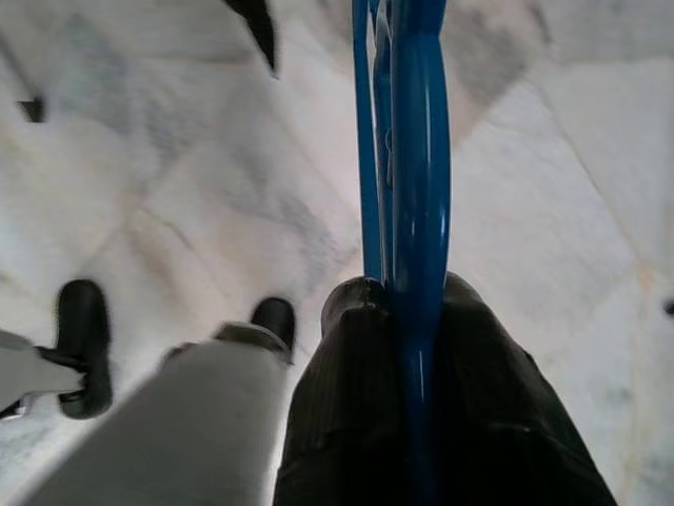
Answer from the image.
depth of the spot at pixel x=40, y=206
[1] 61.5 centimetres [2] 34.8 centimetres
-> 1
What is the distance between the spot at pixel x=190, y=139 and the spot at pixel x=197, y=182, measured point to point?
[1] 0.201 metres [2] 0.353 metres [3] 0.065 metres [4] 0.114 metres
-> 3
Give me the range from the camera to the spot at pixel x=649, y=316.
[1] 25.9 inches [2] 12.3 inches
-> 1
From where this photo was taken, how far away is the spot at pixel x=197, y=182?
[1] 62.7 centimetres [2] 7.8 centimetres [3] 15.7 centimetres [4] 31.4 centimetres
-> 1
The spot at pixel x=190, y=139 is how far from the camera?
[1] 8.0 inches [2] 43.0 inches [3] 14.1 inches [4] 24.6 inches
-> 4
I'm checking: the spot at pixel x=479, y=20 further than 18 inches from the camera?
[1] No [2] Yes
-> 2
